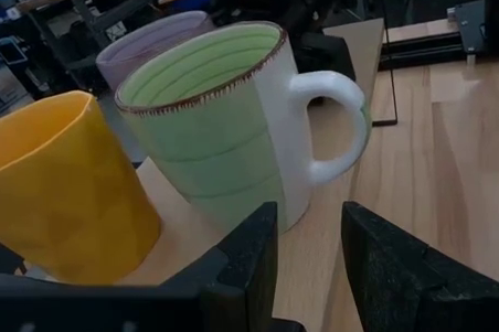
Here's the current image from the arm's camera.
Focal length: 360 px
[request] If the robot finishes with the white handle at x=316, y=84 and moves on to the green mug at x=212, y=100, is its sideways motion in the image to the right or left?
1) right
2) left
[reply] 2
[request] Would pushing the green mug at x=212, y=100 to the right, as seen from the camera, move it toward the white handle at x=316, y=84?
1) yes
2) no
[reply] 1
